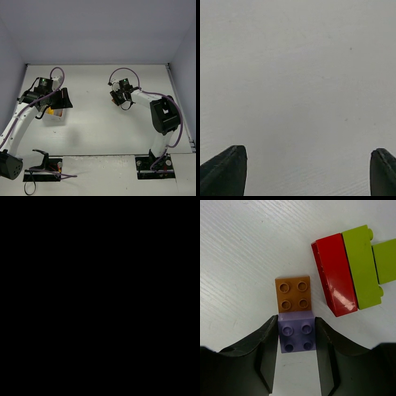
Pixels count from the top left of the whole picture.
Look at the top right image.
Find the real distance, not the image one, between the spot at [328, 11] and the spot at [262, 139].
134 millimetres.
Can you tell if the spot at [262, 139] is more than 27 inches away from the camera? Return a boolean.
False
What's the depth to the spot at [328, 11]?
340 millimetres.
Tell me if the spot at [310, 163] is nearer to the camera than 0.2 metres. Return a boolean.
False
